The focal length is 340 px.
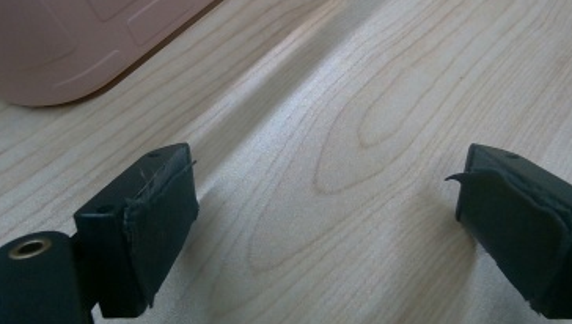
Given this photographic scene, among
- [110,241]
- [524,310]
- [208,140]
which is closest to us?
[110,241]

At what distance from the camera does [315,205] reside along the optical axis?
4.02 inches

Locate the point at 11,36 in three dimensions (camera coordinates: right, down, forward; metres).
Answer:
(-0.070, -0.032, 0.091)

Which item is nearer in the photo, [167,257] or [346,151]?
[167,257]

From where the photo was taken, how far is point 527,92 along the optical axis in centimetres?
11.8

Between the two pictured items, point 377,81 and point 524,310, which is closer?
point 524,310

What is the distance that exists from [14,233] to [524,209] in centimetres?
13.3

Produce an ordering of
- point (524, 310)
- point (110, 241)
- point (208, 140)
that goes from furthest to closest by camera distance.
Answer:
point (208, 140)
point (524, 310)
point (110, 241)

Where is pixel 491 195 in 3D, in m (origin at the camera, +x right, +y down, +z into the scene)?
(0.048, 0.008, 0.077)

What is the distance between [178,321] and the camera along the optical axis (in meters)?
0.090

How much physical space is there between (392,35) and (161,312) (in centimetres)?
12.3

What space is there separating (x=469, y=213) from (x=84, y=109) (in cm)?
12.6

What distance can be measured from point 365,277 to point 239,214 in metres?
0.040

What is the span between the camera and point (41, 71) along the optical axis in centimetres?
10.3

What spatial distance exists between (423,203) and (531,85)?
0.065m

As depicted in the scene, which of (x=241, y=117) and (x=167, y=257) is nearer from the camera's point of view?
(x=167, y=257)

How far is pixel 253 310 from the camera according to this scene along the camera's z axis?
0.090 meters

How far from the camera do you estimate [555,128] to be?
0.365 ft

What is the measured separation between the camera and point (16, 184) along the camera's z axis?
4.28 inches

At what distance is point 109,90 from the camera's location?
124mm

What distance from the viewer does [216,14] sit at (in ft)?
0.454

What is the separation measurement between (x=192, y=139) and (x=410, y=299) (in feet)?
0.269

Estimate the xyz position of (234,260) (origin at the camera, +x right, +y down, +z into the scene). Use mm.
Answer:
(-14, 28, 96)
